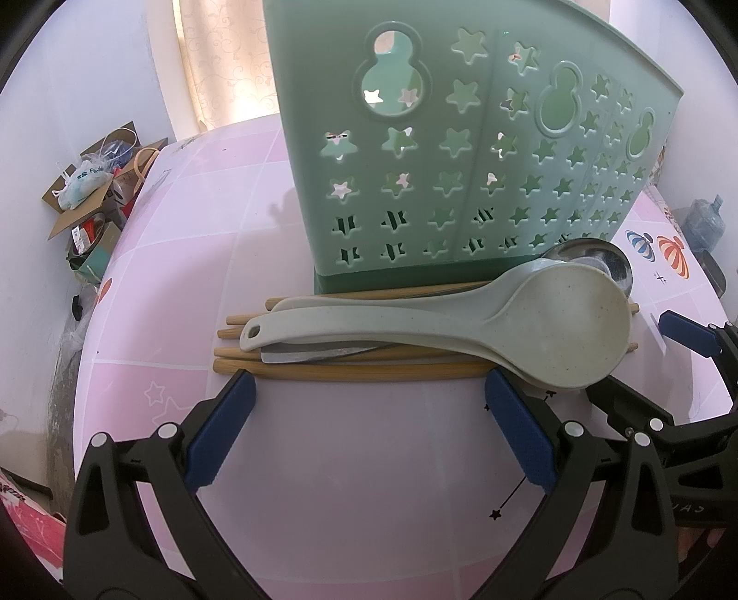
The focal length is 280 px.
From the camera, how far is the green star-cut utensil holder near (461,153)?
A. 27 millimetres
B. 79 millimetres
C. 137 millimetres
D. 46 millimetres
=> B
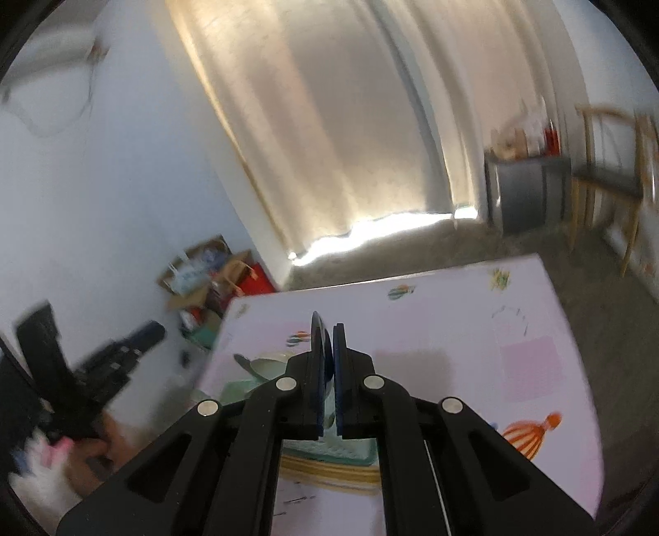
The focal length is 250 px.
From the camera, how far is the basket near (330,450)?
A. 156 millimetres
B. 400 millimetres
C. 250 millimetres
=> C
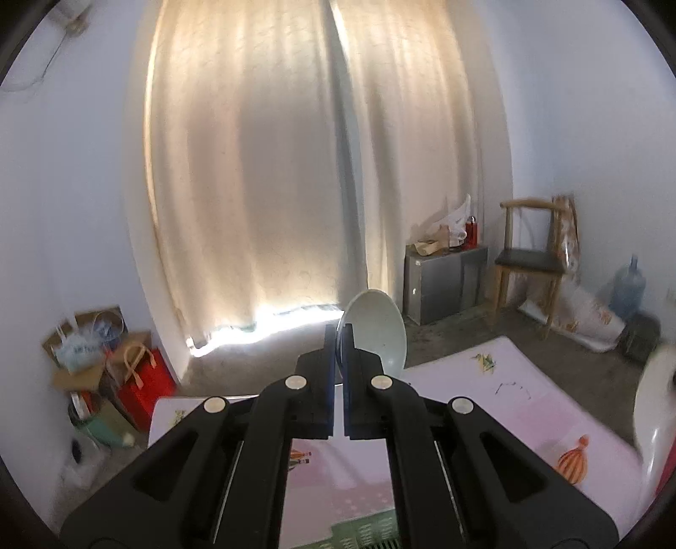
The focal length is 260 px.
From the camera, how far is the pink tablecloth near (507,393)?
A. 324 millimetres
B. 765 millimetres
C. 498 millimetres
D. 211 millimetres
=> A
